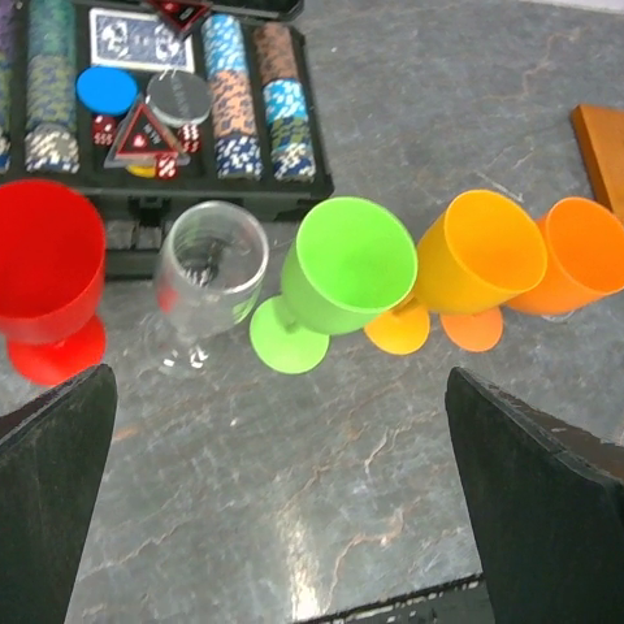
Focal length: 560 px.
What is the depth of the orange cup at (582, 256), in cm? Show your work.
Actual size ≈ 9.5 cm
Endpoints: (561, 313), (602, 205)
Size in the image = √((602 - 561)² + (313 - 205)²) = 116 px
Distance from the camera = focal length × actual size / size in the image = 560 × 9.5 / 116 = 45.9 cm
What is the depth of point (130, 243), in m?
0.48
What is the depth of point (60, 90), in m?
0.46
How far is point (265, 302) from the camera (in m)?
0.51
